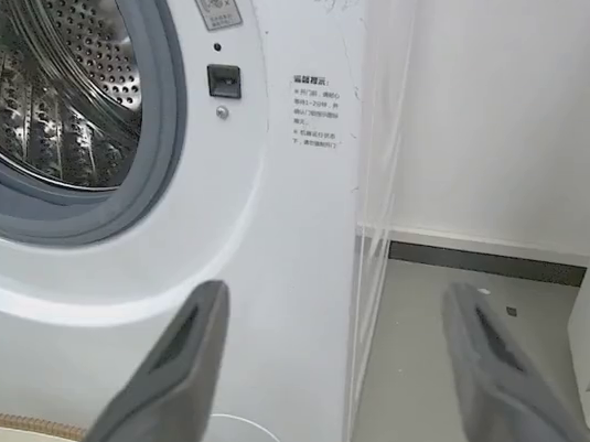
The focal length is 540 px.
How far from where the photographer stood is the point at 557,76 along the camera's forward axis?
2.557 feet

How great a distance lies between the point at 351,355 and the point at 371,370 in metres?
0.321

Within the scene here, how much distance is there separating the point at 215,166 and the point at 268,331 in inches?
5.87

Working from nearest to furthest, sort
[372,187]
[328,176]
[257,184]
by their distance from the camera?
[328,176]
[257,184]
[372,187]

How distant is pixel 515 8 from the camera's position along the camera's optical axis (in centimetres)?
75.6

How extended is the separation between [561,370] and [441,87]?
46.2 cm

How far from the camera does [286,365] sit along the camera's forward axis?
489 mm

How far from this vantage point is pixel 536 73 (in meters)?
0.786

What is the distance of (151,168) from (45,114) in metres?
0.306

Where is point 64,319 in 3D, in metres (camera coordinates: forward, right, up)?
(0.543, -0.228, -0.097)

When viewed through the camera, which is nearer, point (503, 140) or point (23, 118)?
point (23, 118)

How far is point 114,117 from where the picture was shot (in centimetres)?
67.1

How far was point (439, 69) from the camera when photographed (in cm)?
82.2

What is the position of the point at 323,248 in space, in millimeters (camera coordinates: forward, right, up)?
(409, 21, -21)

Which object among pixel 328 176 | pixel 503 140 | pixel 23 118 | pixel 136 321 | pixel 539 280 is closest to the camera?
pixel 328 176

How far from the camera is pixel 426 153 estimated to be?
0.892 meters

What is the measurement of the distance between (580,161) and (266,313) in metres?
0.616

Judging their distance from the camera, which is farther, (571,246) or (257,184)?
(571,246)

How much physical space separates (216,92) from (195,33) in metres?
0.039

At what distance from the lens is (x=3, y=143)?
0.615 meters

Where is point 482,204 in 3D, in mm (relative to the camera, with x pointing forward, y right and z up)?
(908, 315, 28)

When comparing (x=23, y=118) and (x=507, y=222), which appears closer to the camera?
(x=23, y=118)

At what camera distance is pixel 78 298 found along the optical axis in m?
0.543
